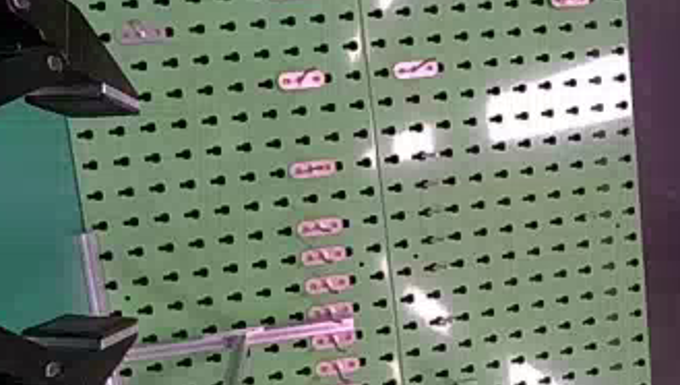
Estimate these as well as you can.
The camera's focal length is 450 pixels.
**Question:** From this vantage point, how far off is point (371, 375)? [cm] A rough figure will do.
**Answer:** Around 79 cm

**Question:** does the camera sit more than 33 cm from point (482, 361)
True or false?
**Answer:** True

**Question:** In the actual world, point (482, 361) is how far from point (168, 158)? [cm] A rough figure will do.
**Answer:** Around 67 cm

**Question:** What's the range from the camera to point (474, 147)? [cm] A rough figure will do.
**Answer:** Around 82 cm

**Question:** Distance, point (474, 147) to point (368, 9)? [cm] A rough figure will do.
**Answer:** Around 30 cm

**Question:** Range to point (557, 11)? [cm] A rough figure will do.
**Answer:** Around 83 cm

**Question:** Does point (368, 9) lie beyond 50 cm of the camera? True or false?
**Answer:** True

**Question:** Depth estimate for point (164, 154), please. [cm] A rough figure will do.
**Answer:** Around 73 cm

